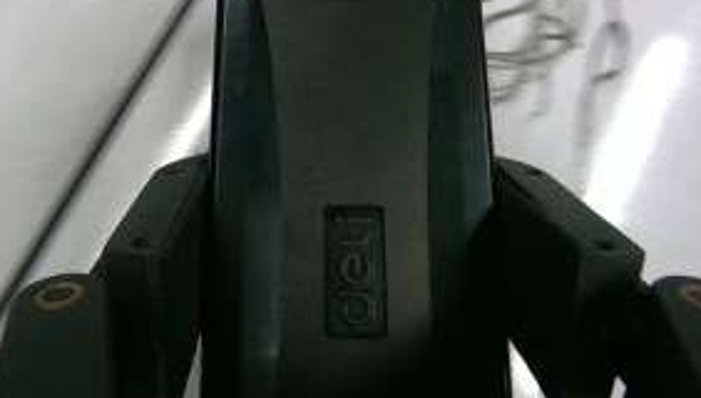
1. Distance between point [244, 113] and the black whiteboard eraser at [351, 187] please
20 mm
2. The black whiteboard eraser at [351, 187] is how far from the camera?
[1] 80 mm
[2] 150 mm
[1]
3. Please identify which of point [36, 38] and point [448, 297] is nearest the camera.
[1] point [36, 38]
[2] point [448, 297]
[2]
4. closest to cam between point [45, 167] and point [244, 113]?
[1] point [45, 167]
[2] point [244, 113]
[2]
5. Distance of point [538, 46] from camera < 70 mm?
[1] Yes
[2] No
[2]
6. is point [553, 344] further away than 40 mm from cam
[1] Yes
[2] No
[1]
